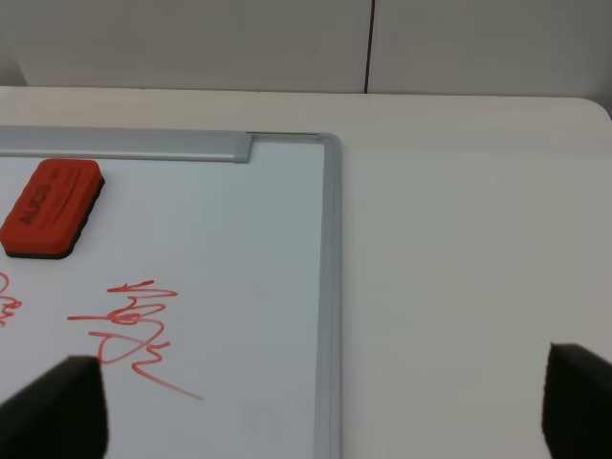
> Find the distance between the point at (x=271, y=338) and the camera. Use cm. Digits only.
43.1
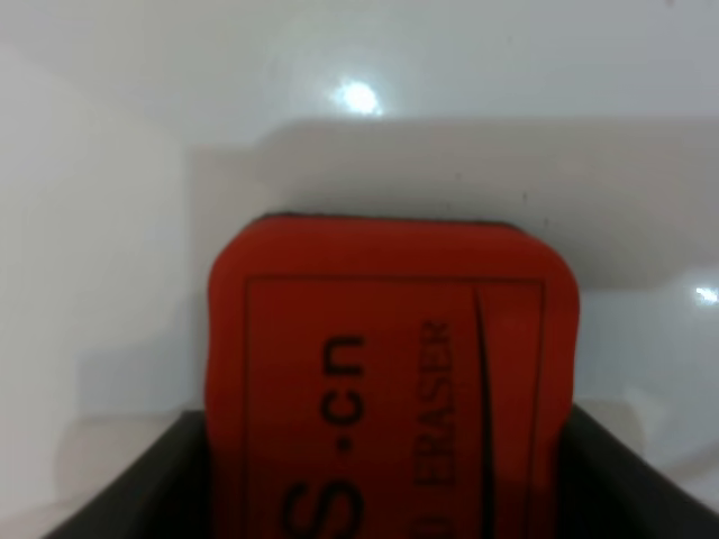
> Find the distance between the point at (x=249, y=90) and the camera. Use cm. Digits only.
11.5
